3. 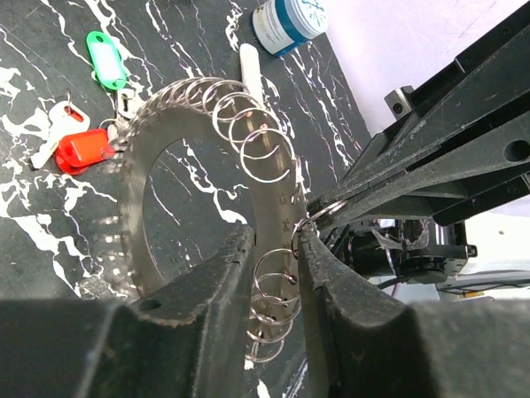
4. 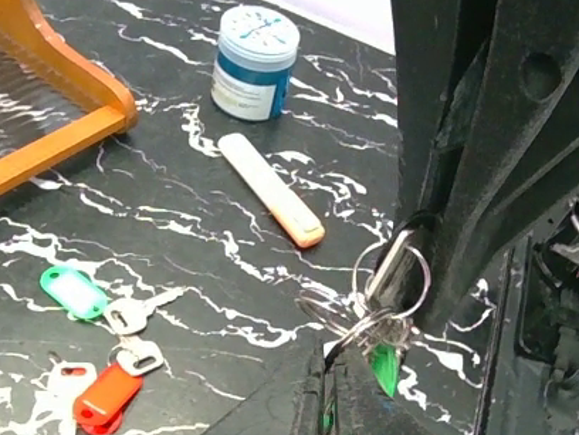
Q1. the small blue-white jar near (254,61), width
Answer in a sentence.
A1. Edge to edge, the small blue-white jar near (254,61) spans 61 mm.

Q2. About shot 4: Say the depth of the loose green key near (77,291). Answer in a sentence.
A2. Along the camera's viewing axis, the loose green key near (77,291) is 379 mm out.

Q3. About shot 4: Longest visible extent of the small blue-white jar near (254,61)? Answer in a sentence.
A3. From one end to the other, the small blue-white jar near (254,61) is roughly 91 mm.

